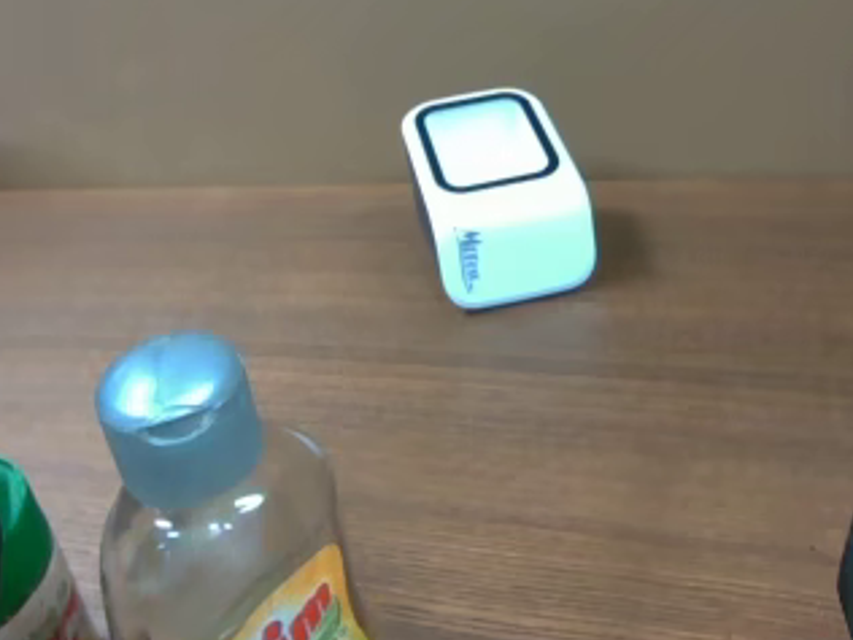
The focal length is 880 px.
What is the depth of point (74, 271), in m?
0.618
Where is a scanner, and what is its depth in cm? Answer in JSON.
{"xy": [500, 195], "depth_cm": 48.8}
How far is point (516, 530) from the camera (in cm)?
34.5
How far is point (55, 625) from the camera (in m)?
0.273
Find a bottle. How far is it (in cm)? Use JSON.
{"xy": [228, 538], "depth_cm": 18.4}
